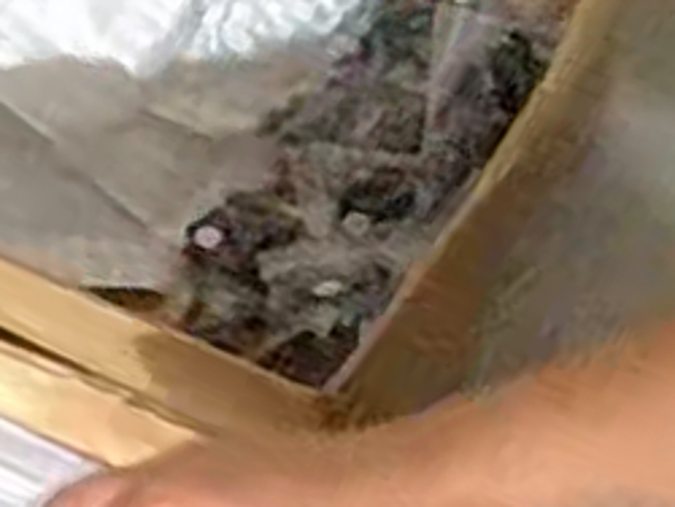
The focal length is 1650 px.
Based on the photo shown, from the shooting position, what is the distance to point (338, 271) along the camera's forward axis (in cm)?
66.1

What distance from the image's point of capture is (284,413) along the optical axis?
56.6 centimetres

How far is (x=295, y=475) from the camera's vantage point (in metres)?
0.468

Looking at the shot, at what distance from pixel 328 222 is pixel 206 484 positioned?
0.747 ft

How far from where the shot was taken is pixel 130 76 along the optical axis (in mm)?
702

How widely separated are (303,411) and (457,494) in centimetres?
10.6

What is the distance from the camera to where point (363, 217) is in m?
0.672

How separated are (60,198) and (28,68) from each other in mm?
57

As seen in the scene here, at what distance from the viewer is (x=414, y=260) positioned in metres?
0.585

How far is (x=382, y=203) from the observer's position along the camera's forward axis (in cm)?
67.2

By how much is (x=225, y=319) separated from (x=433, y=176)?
10.3 cm

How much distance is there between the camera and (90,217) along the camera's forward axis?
2.330 feet

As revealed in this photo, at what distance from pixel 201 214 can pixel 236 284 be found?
0.051 metres

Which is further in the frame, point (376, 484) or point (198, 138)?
point (198, 138)

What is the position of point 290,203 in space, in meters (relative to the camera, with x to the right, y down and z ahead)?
(-0.020, -0.021, 0.697)

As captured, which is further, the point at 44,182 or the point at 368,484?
the point at 44,182

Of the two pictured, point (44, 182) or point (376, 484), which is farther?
point (44, 182)

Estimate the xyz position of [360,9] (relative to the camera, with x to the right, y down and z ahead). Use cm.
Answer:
(1.1, -11.3, 75.8)

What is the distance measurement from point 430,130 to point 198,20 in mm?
113

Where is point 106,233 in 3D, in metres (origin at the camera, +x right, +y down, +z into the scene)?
(-0.100, -0.009, 0.713)

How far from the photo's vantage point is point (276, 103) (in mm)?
743
